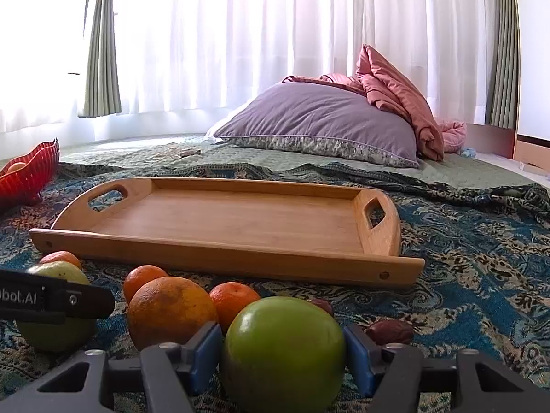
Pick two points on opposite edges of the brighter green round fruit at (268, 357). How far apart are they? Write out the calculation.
Physical size ≈ 4.5 cm
Edge pixels: (223, 352), (344, 366)
Size in the image = √((344 − 223)² + (366 − 352)²) = 122 px
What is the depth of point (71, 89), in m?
1.47
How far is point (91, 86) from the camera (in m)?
1.49
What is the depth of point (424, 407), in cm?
14.8
